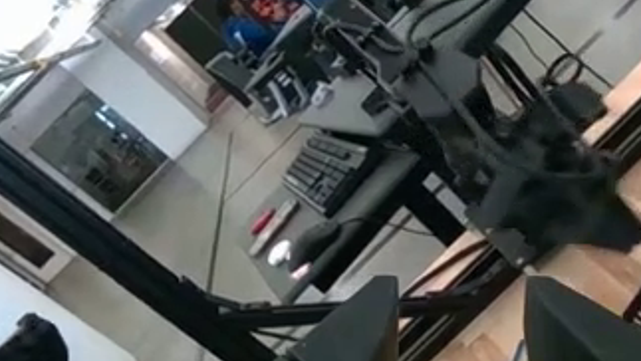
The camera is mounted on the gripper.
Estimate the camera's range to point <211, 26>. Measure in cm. 501.7
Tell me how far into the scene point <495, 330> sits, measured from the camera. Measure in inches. 29.2
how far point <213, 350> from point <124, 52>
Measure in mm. 4538
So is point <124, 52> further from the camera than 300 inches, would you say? no
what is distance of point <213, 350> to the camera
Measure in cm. 75.6
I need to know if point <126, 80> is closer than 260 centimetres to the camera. no
